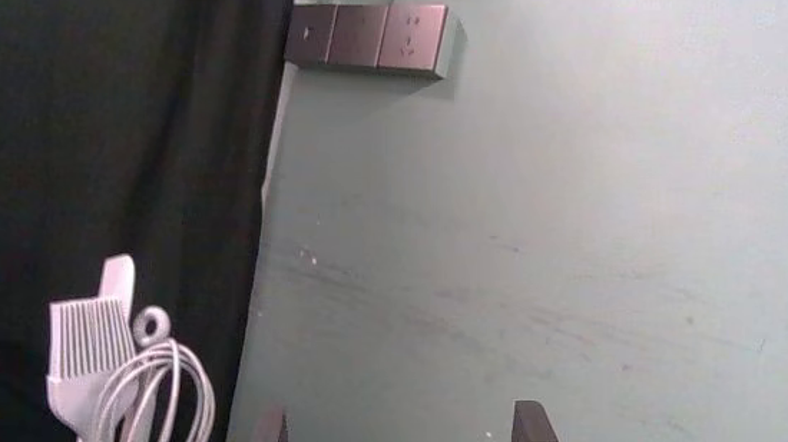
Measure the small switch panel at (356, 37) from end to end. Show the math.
Actual size ≈ 8.7 cm
Opposite edges: (351, 67), (363, 4)
Size in pixels = √((363 − 351)² + (67 − 4)²) = 64 px
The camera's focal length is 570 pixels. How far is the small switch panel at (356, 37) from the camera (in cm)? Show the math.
Depth = focal length × actual size ÷ size in pixels = 570 × 8.7 ÷ 64 = 77.5 cm
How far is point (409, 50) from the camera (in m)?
0.73
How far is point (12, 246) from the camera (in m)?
0.73
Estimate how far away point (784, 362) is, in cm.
54.3
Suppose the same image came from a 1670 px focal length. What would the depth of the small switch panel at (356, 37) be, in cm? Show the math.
Depth = focal length × actual size ÷ size in pixels = 1670 × 8.7 ÷ 64 = 227.0 cm
